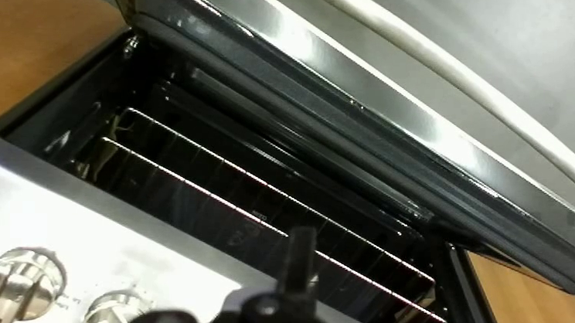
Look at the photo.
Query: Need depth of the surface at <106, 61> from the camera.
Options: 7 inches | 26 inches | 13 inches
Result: 26 inches
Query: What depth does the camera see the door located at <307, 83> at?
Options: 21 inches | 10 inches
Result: 21 inches
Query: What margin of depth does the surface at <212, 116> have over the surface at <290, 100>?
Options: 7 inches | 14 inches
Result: 7 inches
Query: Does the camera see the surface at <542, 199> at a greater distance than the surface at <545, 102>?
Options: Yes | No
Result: No
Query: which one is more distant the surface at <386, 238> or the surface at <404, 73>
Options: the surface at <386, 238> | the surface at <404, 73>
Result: the surface at <404, 73>
